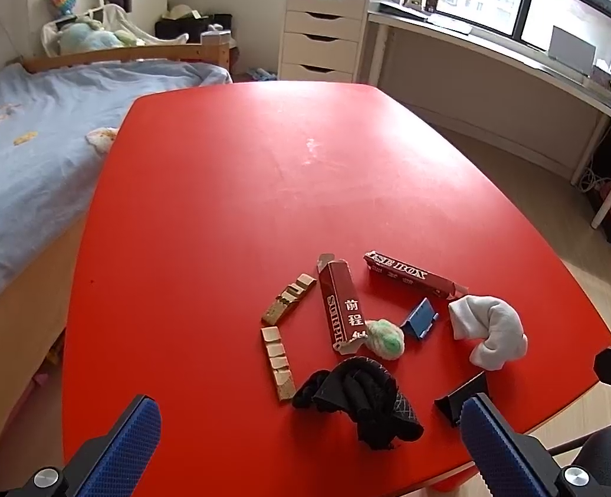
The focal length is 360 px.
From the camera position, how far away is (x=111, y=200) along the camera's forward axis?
14.47 inches

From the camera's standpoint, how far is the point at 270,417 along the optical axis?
21.0 cm

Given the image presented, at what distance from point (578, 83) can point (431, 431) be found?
1.983 metres

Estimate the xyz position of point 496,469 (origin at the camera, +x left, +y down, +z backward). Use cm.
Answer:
(-5.2, 5.7, -7.4)

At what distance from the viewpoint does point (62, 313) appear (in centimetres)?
59.2

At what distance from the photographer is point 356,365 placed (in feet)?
0.657

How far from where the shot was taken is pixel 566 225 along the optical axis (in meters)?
1.376

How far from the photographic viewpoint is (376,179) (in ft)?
1.439

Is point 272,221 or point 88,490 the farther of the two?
point 272,221

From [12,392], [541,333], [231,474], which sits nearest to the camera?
[231,474]

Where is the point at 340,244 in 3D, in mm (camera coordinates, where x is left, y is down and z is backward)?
(-32, -4, -341)

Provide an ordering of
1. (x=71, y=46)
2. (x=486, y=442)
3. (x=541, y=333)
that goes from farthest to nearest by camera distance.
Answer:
(x=71, y=46), (x=541, y=333), (x=486, y=442)

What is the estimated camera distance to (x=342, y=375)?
20.0 centimetres

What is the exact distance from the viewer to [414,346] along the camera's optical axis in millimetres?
260

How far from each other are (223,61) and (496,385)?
99.8cm

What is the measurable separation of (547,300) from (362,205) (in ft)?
0.739

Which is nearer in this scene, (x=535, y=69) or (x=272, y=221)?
(x=272, y=221)

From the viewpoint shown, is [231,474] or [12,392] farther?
[12,392]

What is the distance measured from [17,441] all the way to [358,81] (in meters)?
1.714

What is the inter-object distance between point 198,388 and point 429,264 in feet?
0.766

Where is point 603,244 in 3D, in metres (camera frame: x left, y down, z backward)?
(-1.427, -0.079, -1.322)

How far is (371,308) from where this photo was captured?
0.937 feet

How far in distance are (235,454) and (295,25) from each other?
1.562m
